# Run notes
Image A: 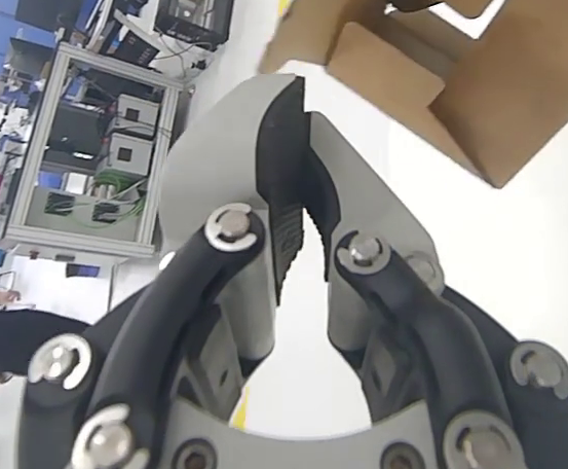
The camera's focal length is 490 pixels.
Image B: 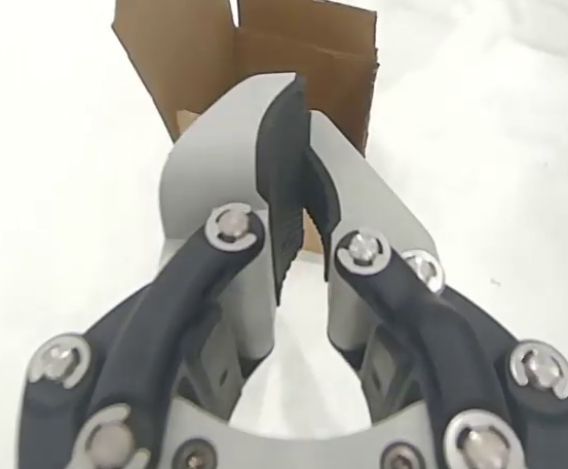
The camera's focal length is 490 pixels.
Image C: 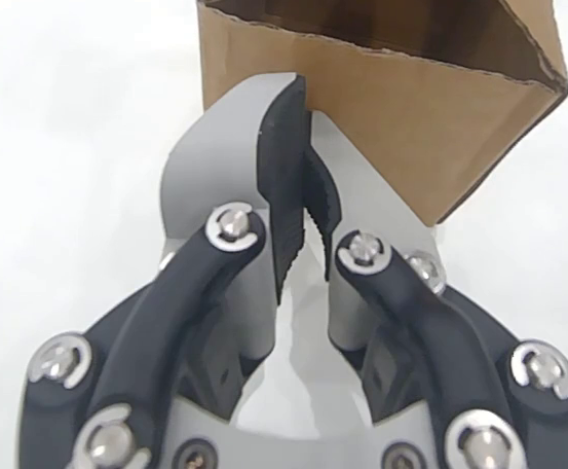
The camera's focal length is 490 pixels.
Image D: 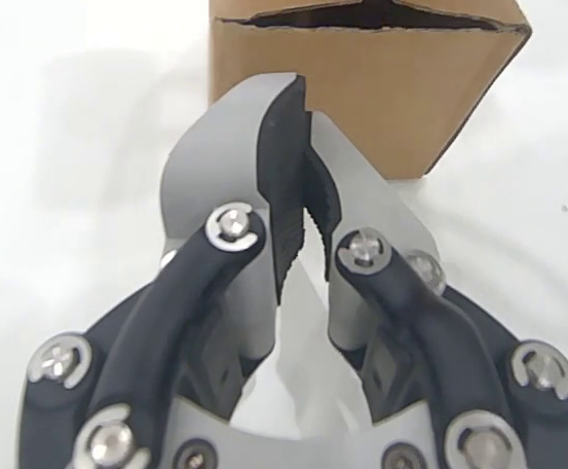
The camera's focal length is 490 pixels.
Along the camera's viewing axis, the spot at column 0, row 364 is 6.2 inches out.
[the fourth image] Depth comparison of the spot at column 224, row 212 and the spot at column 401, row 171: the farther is the spot at column 401, row 171.
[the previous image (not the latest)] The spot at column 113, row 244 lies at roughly 6.5 inches from the camera.
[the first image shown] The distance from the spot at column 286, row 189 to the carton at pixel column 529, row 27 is 4.1 inches.
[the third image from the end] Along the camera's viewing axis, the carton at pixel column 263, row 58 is 9.9 inches out.
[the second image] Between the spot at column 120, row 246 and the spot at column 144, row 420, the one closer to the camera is the spot at column 144, row 420.
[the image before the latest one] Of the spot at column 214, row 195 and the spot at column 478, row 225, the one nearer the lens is the spot at column 214, row 195.
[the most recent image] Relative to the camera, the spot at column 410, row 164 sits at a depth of 7.0 inches.
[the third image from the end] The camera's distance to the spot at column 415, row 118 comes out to 12.9 inches.
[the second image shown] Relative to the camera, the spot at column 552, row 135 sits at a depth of 12.9 inches.
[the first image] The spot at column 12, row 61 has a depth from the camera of 133.1 inches.
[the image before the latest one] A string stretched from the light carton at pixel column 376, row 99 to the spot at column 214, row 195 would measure 1.6 inches.
